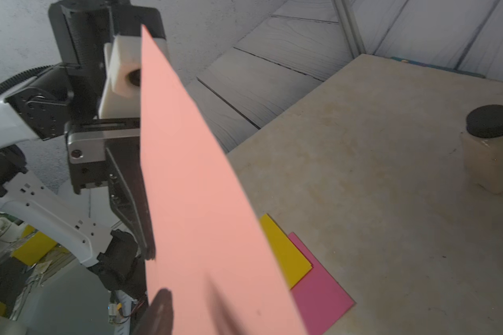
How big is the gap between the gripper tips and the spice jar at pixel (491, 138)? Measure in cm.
Distance is 38.8 centimeters.
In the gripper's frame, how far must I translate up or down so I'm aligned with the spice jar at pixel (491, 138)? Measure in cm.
In the gripper's frame, the vertical correction needed to align with the spice jar at pixel (491, 138) is 5.0 centimeters down.
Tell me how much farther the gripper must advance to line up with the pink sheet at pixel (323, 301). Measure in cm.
17.9 centimeters ahead.
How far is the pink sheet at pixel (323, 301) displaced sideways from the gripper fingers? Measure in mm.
Roughly 143 millimeters to the right for the pink sheet at pixel (323, 301).
